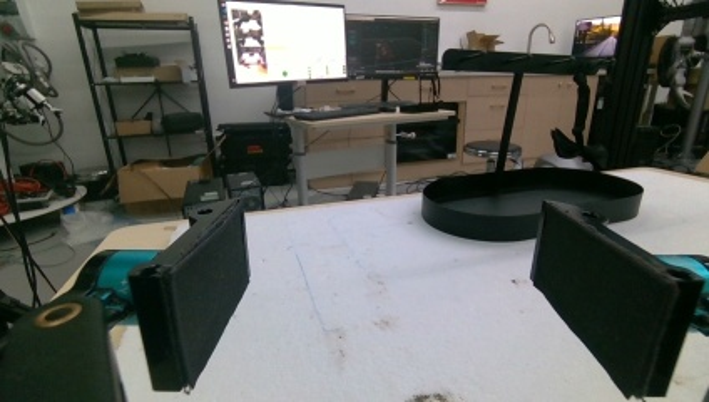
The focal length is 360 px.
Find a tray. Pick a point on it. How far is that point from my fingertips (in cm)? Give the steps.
Where the fingertips would meet: pixel (385, 225), depth ≈ 11.4 cm
Tray: pixel (527, 201), depth ≈ 50.1 cm
Forward = object depth − fingertip depth = 50.1 − 11.4 = 38.7 cm
Right of the fingertips ≈ 22.9 cm
Down from the fingertips ≈ -0.7 cm
Straight-line distance = √(forward² + right² + down²) = √(38.7² + 22.9² + (-0.7)²) = 45.0 cm
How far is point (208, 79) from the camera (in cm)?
294.2
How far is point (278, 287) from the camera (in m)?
0.314
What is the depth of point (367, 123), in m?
1.584
